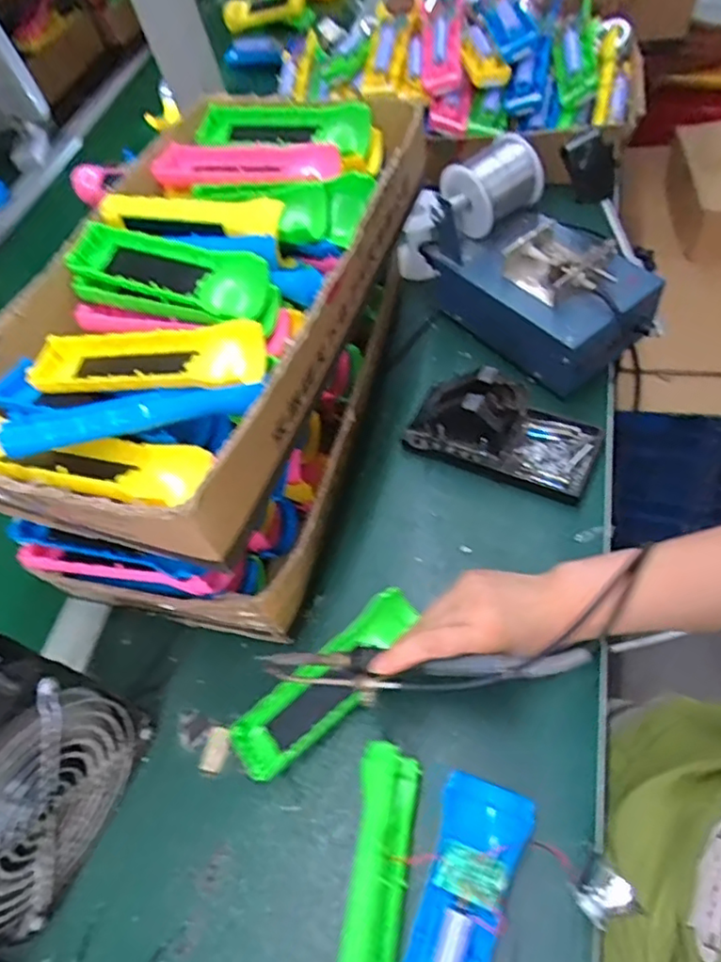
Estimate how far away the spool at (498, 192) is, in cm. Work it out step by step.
Edge pixels: (453, 211), (541, 162)
True size ≈ 9.4 cm
Size in pixels = √((541 − 453)² + (211 − 162)²) = 101 px
Focal length ≈ 610 px
Distance from the camera = focal length × true size ÷ size in pixels = 610 × 9.4 ÷ 101 = 56.8 cm
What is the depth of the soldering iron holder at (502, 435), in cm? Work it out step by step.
Edge pixels: (425, 399), (597, 458)
True size ≈ 15.5 cm
Size in pixels = √((597 − 425)² + (458 − 399)²) = 182 px
Distance from the camera = focal length × true size ÷ size in pixels = 610 × 15.5 ÷ 182 = 52.0 cm
